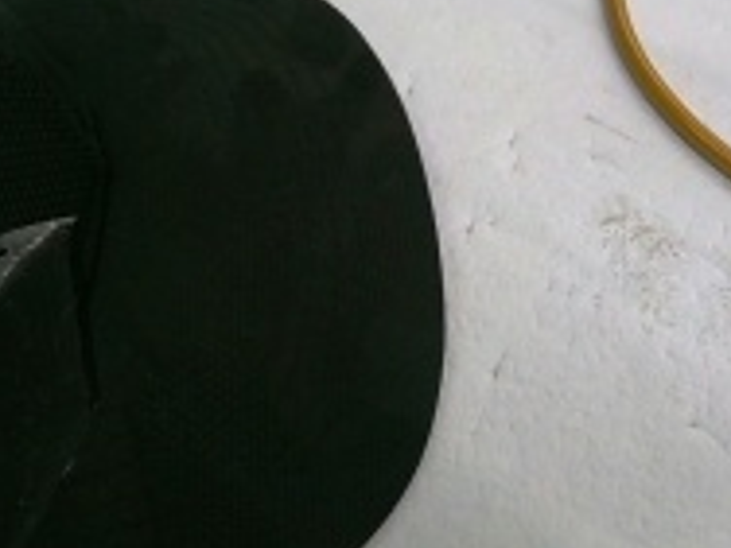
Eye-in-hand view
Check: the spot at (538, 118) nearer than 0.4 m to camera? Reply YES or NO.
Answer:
YES
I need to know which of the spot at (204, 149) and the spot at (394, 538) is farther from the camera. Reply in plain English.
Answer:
Between the spot at (204, 149) and the spot at (394, 538), the object deeper in the scene is the spot at (204, 149).
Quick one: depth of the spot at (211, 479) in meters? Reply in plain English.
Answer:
The spot at (211, 479) appears at a camera distance of 0.154 m.
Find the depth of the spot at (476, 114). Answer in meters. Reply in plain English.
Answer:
The spot at (476, 114) is at a depth of 0.203 m.
